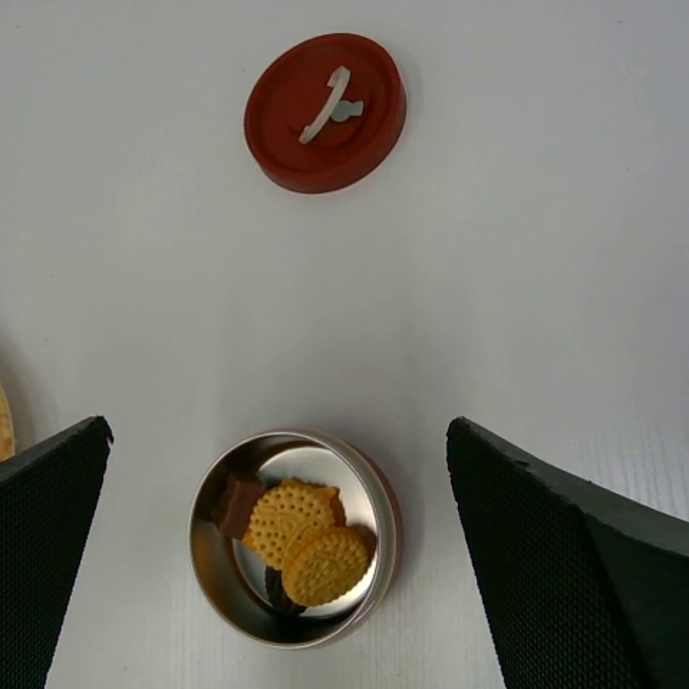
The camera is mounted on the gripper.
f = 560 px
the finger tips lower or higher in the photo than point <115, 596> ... Higher.
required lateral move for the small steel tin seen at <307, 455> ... Right.
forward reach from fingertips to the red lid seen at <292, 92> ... 32 cm.
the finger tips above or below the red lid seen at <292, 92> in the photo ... Below.
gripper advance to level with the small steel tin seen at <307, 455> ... 9 cm.
